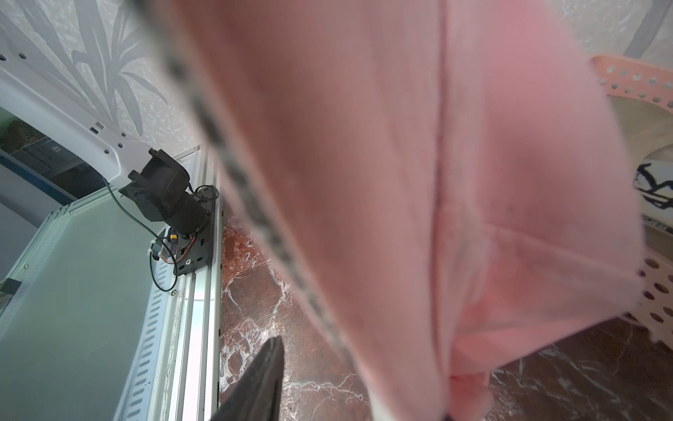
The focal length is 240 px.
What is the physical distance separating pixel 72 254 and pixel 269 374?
783mm

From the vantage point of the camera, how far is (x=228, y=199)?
20.21 inches

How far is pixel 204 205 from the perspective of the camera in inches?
20.06

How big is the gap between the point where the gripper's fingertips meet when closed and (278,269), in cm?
29.0

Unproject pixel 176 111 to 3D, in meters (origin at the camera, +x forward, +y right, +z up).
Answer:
(0.628, -0.405, 0.250)

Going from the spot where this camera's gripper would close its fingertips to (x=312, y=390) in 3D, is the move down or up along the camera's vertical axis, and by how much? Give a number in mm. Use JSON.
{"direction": "down", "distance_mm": 136}

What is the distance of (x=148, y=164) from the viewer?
0.366 meters

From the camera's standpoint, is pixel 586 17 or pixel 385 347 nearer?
pixel 385 347

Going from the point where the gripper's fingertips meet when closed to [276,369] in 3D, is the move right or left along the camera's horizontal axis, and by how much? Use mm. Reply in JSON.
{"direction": "left", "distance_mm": 19}

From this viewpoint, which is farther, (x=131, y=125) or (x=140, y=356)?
(x=131, y=125)

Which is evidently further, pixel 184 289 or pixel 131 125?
pixel 131 125

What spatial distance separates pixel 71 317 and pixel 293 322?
465 mm

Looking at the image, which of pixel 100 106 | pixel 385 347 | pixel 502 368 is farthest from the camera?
pixel 100 106

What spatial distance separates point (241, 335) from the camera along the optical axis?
328mm

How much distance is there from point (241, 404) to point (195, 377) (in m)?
0.334

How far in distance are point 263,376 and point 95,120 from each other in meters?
0.420

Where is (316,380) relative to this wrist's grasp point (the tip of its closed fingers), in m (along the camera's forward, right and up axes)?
(0.175, -0.015, -0.128)

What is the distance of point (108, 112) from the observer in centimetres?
59.4

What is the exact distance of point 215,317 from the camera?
0.357 m

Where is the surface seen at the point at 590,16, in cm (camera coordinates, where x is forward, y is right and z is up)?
(40.6, 45.1, 31.3)

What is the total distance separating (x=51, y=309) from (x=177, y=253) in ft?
1.017

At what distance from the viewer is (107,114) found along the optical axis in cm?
59.6

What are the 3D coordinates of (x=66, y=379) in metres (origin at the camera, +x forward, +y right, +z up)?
(0.374, -0.417, -0.248)

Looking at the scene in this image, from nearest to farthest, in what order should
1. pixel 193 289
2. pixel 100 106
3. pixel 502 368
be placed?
pixel 502 368 < pixel 193 289 < pixel 100 106

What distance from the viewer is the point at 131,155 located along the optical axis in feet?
1.138

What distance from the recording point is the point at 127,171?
341 mm

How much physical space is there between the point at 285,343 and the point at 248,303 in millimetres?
87
